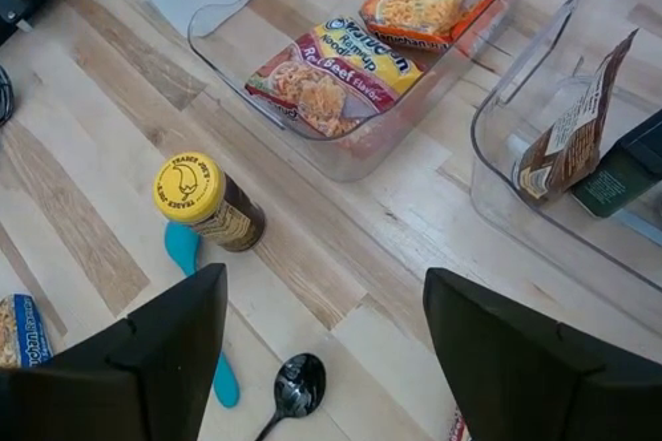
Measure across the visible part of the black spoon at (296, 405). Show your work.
Actual span ≈ 2.9 cm
Edge pixels: (275, 398), (312, 412)
Apparent span = sqrt((312 - 275)^2 + (412 - 398)^2) = 40 px
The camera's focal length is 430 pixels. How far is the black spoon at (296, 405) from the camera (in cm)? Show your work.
Depth = focal length * actual span / apparent span = 430 * 2.9 / 40 = 31.2 cm
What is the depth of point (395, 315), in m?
0.33
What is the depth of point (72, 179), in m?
0.46
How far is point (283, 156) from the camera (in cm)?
40.0
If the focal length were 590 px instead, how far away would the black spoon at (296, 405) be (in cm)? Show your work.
Depth = focal length * actual span / apparent span = 590 * 2.9 / 40 = 42.8 cm
